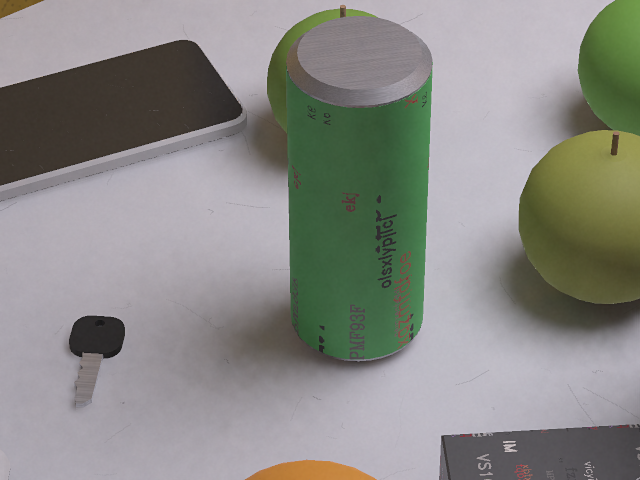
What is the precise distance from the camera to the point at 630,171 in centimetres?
81.7

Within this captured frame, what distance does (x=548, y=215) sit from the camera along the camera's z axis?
0.821 metres

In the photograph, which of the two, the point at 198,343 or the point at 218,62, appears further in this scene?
the point at 218,62

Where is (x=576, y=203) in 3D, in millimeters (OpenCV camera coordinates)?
(99, -14, 814)

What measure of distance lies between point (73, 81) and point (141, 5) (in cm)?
7.7

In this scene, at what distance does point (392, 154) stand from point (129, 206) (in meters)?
0.179

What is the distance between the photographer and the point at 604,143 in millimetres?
829

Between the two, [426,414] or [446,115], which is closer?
[426,414]

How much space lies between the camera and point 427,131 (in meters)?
0.771

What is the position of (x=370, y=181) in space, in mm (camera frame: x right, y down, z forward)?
(18, -21, 764)

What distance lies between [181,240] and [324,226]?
119 mm

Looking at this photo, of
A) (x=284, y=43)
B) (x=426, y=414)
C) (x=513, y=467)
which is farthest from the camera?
(x=284, y=43)

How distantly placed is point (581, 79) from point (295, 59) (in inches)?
7.94

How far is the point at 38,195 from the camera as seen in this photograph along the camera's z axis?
35.72 inches

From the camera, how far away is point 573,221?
2.670 feet

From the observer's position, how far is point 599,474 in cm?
74.4

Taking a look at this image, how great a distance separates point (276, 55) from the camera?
2.968 ft

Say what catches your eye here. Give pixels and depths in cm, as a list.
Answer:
- key [94,351]: 83.0 cm
